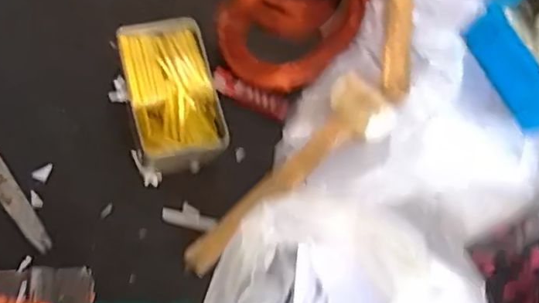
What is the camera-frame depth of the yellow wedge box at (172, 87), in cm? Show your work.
Opposite edges: (156, 20), (193, 170)
Real span across the view ≈ 15.2 cm
Apparent span = √((193 - 156)² + (170 - 20)²) = 154 px
Focal length ≈ 590 px
Depth = focal length × real span / apparent span = 590 × 15.2 / 154 = 58.2 cm
